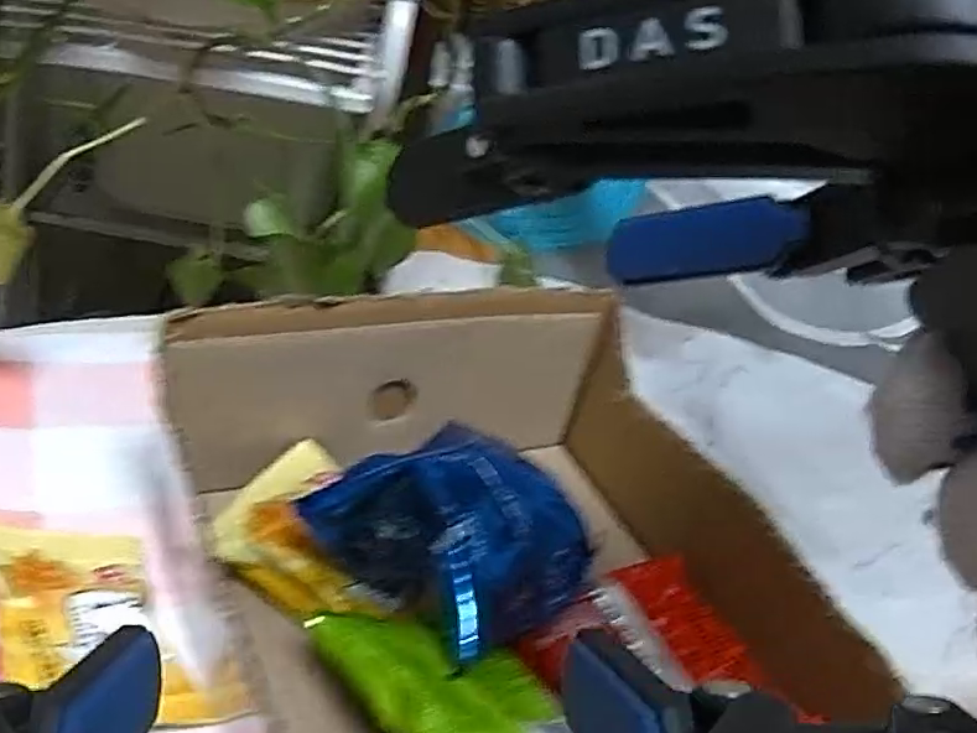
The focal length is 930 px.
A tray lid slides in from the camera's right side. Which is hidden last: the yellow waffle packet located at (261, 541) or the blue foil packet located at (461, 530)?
the yellow waffle packet
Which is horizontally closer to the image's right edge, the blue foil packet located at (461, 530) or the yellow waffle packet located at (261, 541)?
the blue foil packet
